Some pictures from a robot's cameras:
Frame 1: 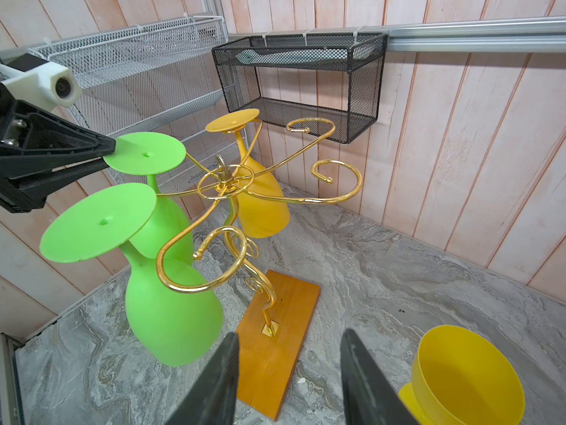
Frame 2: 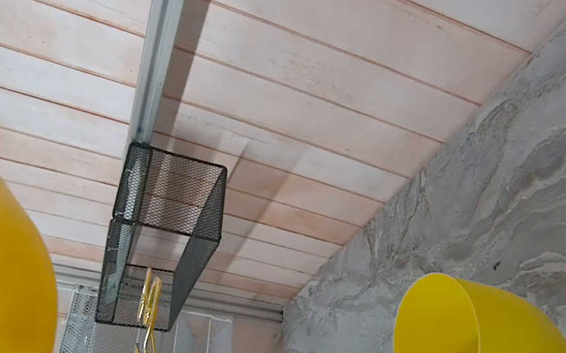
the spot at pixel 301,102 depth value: 606mm
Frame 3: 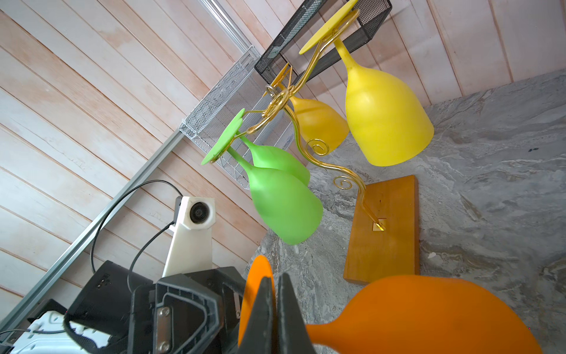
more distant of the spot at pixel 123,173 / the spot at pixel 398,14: the spot at pixel 123,173
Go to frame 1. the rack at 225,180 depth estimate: 232mm
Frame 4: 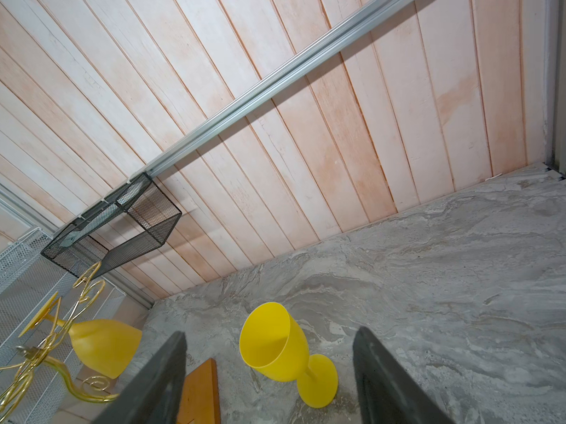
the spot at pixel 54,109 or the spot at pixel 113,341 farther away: the spot at pixel 54,109
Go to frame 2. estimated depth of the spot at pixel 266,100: 605mm
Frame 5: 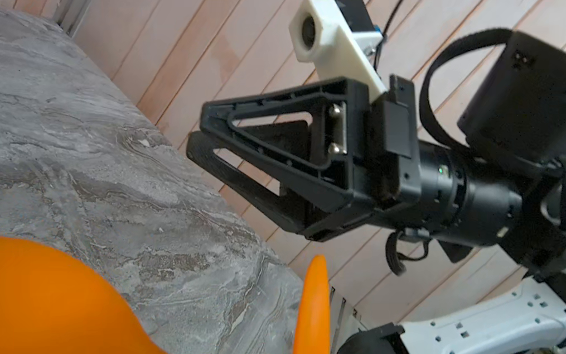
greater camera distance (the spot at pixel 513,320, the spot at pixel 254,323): the spot at pixel 254,323
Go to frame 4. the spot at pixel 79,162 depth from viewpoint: 590mm
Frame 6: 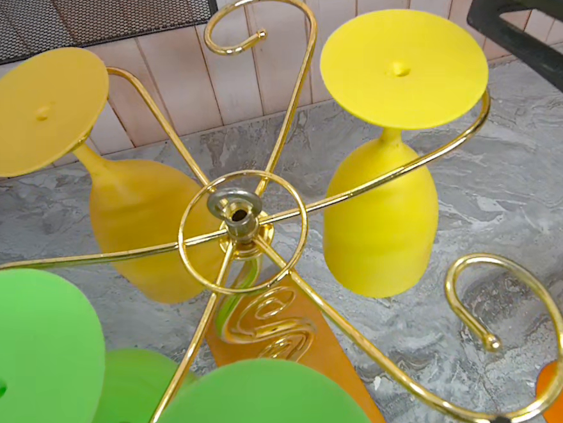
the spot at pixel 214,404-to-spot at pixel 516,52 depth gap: 63mm
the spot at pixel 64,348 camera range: 148mm
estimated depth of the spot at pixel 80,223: 583mm
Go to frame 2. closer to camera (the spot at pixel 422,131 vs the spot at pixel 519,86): the spot at pixel 519,86
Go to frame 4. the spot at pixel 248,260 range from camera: 747mm
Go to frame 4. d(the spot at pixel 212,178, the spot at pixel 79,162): 361mm
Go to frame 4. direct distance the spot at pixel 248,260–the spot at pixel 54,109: 606mm
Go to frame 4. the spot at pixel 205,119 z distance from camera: 511mm
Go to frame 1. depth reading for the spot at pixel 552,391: 333mm
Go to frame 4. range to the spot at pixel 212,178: 594mm
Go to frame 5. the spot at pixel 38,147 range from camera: 464mm
